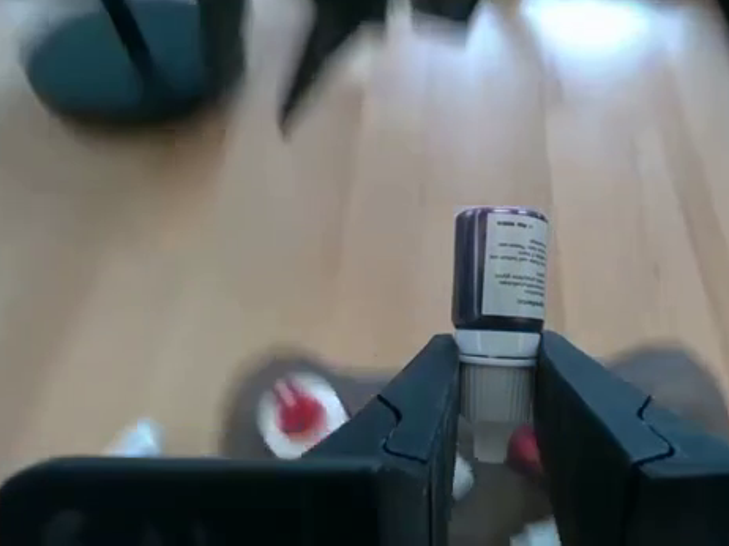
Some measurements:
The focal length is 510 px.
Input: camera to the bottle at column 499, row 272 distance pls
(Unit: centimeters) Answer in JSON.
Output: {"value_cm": 9.6}
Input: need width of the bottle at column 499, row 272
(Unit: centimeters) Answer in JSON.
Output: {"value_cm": 1.6}
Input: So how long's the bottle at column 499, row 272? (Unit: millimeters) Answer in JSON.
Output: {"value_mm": 50}
